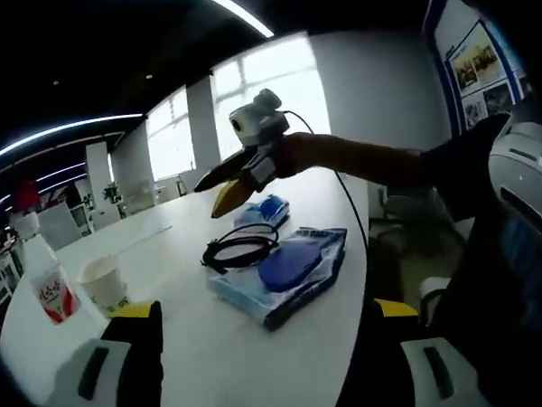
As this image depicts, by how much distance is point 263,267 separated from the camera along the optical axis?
264 millimetres

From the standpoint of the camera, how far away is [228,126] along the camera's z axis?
9.364ft

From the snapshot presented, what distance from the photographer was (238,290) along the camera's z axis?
19.7 centimetres

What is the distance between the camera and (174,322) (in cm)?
17.9

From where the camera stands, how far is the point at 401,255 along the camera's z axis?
137.9 cm

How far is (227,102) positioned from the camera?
2743 millimetres

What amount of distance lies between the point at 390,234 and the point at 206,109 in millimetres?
3293

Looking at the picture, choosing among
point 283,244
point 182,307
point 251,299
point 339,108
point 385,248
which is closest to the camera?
point 251,299

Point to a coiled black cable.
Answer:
(238, 249)

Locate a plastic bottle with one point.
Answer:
(43, 279)

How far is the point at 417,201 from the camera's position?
1551 mm

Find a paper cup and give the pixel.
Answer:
(101, 282)

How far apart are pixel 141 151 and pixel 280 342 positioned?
5570 millimetres

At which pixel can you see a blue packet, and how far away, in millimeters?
(287, 269), 251 millimeters

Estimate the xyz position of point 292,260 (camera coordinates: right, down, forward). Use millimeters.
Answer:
(31, 83, 274)

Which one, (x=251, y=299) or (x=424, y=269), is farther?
(x=424, y=269)

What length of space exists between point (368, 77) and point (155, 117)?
14.405 feet

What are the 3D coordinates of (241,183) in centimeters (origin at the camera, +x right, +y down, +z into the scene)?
(-3.5, -2.4, 22.5)

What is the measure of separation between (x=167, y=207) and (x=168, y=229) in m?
0.44

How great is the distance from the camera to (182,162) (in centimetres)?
354.9

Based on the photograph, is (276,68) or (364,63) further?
(276,68)
